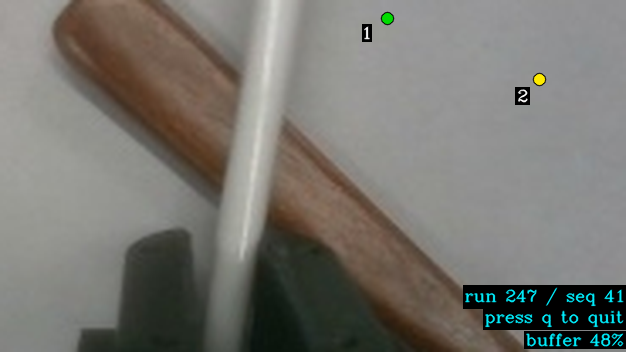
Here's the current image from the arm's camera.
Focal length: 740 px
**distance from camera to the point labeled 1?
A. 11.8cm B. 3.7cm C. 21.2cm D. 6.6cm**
A

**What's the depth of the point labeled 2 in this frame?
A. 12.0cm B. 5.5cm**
A

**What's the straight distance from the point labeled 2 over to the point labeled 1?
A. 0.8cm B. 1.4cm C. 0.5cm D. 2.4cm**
D

